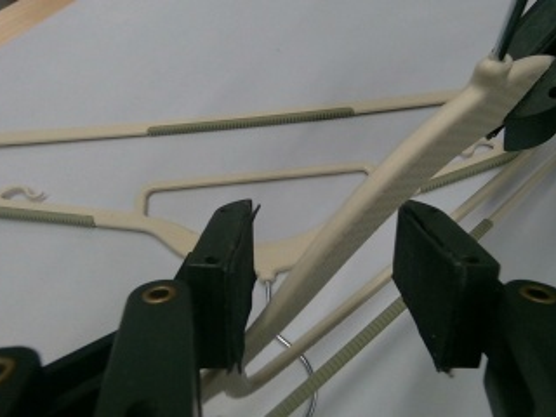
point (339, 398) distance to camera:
17.4 cm
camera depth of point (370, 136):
26.5 cm
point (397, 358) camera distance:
18.3 cm
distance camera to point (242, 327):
8.4 cm
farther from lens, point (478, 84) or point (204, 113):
point (204, 113)
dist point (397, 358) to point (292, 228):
9.0 cm
